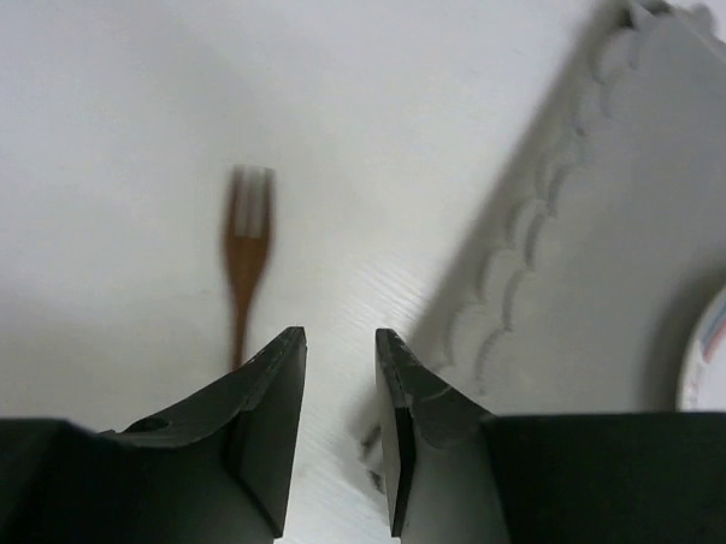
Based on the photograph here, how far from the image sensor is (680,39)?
0.965 ft

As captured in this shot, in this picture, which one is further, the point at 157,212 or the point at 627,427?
the point at 157,212

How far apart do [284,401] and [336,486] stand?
0.447ft

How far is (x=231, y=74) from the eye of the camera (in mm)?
240

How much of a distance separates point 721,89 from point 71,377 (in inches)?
16.16

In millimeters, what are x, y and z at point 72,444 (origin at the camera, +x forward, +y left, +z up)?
(33, 21, -12)

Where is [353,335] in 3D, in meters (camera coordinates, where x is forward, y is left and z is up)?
(0.233, 0.005, -0.031)

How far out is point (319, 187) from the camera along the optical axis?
9.47 inches

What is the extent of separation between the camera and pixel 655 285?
273 millimetres

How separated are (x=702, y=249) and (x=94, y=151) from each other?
0.34 metres

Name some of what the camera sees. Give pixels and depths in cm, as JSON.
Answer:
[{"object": "wooden fork", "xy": [247, 260], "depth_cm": 22.6}]

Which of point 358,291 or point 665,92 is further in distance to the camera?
point 665,92

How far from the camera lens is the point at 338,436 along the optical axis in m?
0.22

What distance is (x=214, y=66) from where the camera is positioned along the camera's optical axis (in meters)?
0.24

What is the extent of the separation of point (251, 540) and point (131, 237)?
17.5 centimetres

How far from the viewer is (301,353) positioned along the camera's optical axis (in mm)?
135

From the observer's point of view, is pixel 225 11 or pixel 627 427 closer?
pixel 627 427

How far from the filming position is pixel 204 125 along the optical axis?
23.3cm
